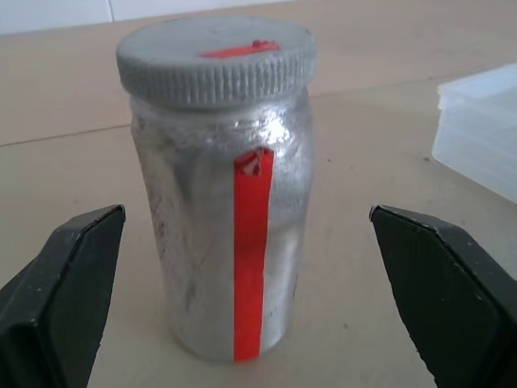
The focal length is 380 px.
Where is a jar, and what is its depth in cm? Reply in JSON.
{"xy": [223, 205], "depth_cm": 10.0}
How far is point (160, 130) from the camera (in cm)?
9.4
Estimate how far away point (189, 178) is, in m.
0.098
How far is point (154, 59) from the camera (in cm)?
8.7
